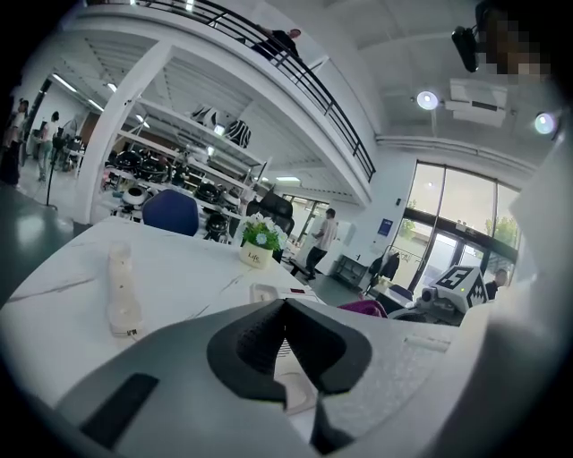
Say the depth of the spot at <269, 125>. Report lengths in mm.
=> It's 2302 mm away.
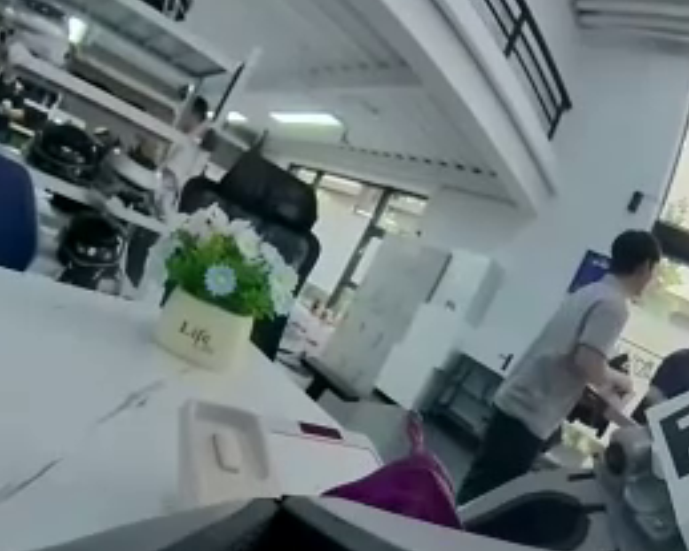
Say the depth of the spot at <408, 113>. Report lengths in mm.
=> It's 3783 mm away.
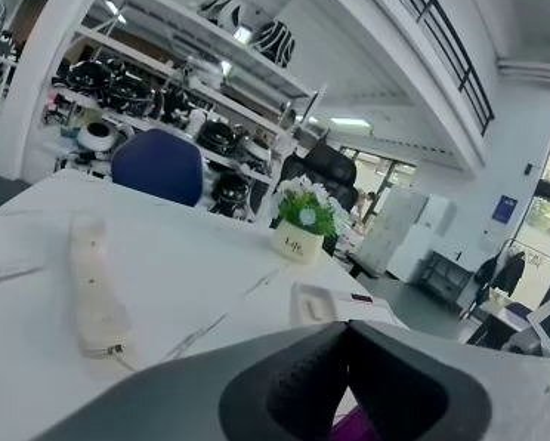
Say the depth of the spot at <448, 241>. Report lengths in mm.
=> It's 2948 mm away.
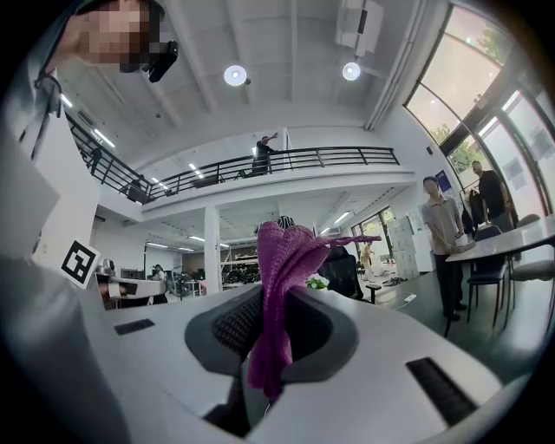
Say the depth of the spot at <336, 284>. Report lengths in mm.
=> It's 1423 mm away.
